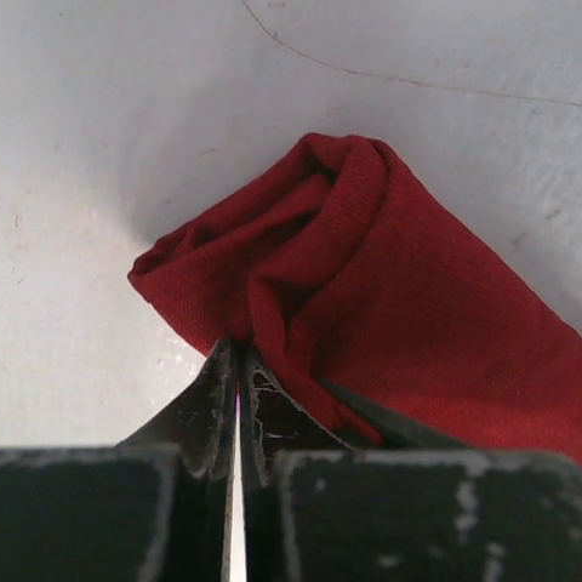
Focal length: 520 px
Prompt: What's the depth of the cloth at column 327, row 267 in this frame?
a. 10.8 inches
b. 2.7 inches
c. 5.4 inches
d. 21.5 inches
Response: c

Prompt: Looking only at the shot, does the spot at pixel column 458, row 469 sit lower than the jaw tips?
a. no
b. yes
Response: b

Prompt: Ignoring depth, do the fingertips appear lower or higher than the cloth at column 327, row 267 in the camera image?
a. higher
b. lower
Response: b

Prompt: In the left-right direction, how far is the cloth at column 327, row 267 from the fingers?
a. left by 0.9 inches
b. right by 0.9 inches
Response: b

